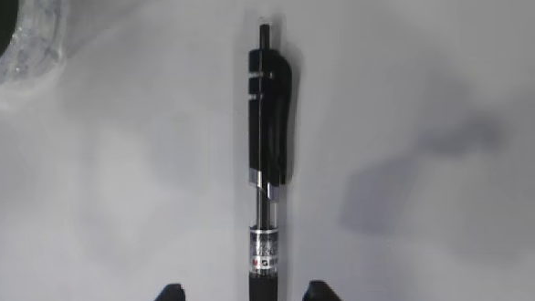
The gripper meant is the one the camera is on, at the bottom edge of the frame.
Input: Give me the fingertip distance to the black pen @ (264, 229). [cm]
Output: approx. 5.5cm
